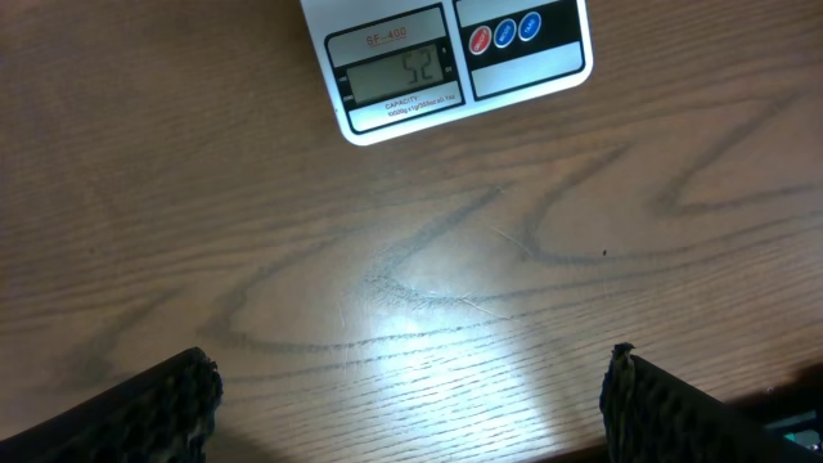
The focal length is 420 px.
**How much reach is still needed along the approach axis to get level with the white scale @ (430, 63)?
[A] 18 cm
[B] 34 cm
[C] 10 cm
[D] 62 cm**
[A]

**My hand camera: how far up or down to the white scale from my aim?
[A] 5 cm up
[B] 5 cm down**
[A]

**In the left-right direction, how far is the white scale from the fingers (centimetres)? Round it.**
1 cm to the right

